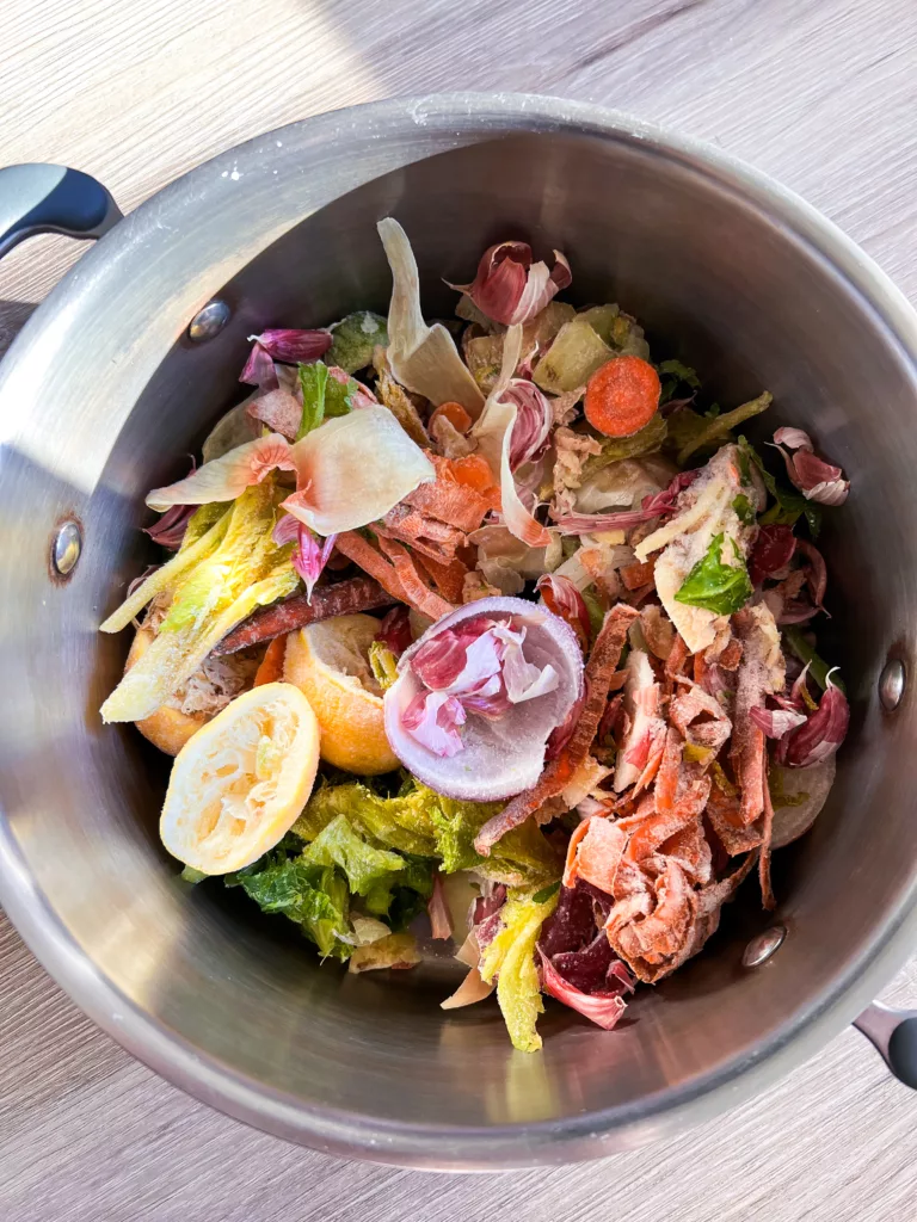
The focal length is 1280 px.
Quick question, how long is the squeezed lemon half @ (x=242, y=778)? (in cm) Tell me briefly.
Measured end to end, the squeezed lemon half @ (x=242, y=778) is approximately 6.0 cm.
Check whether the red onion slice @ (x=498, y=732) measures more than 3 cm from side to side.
Yes.
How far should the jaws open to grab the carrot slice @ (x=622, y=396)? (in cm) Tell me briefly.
Measured across, the carrot slice @ (x=622, y=396) comes to 2.6 cm.
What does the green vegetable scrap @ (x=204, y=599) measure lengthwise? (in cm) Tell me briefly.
The estimate for the length of the green vegetable scrap @ (x=204, y=599) is 8.6 cm.
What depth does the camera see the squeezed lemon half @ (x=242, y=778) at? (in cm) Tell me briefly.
The squeezed lemon half @ (x=242, y=778) appears at a camera distance of 37.3 cm.
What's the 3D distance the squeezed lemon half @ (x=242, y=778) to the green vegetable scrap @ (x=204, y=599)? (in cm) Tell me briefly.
From the squeezed lemon half @ (x=242, y=778) to the green vegetable scrap @ (x=204, y=599) it is 5.4 cm.
